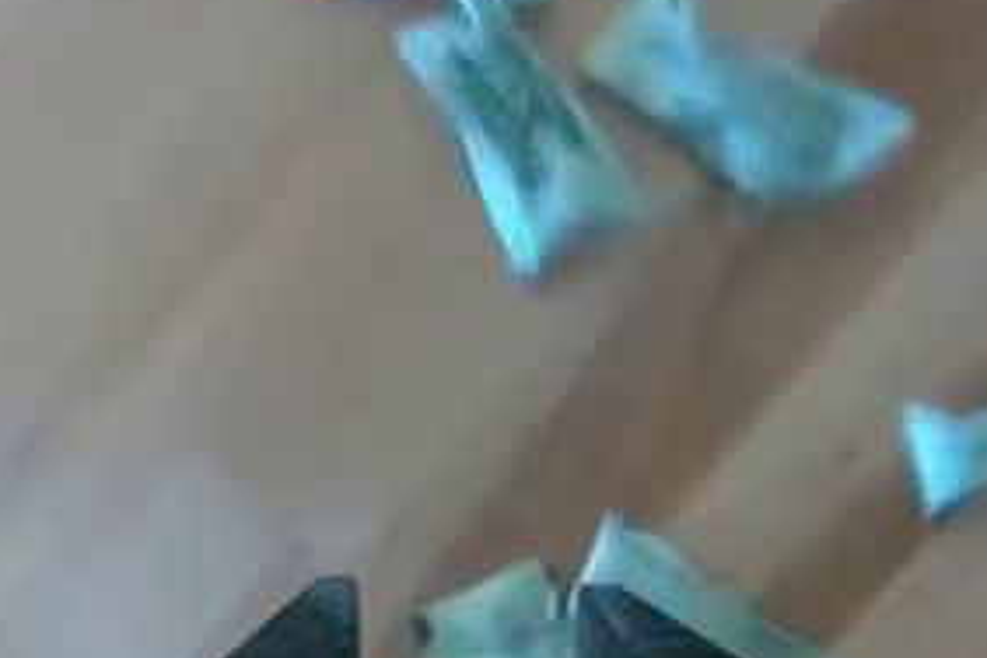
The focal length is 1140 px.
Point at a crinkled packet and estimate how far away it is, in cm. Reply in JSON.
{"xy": [785, 127], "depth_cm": 23.0}
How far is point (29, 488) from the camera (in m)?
0.25
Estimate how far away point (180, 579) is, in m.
0.25
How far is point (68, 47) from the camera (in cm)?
24.2
